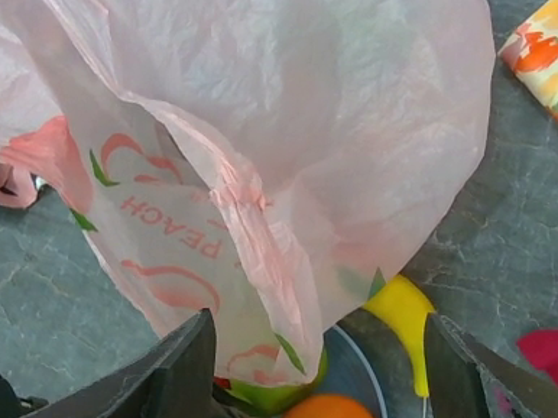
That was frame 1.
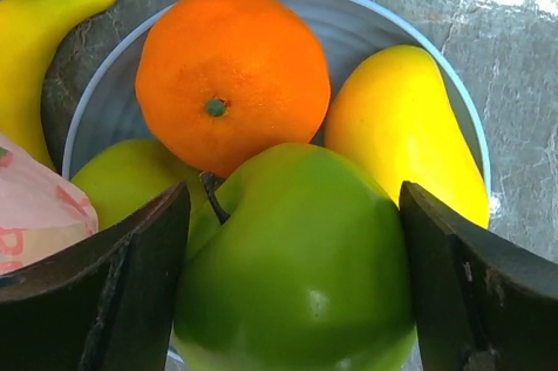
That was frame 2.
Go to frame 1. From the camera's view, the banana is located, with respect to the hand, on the right.
